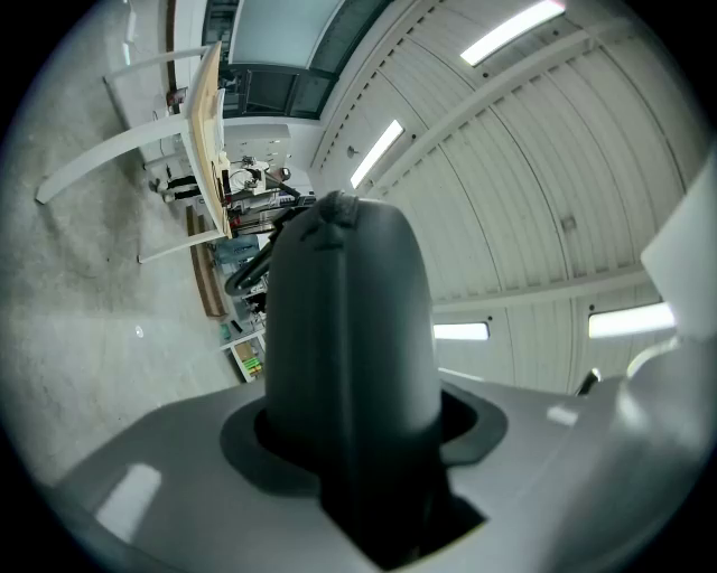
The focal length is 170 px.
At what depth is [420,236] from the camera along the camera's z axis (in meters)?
2.16
